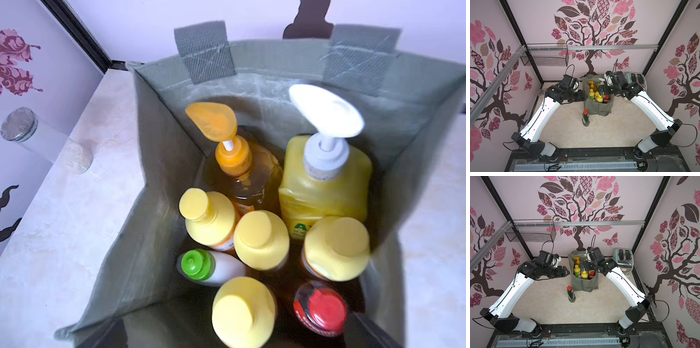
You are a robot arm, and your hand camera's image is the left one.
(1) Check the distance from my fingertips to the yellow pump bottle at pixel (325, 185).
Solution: 5.8 inches.
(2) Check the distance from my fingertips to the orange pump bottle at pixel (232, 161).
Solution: 6.3 inches.
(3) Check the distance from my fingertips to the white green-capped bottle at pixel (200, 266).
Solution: 5.4 inches.
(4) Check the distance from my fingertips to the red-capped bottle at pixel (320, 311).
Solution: 4.9 inches.
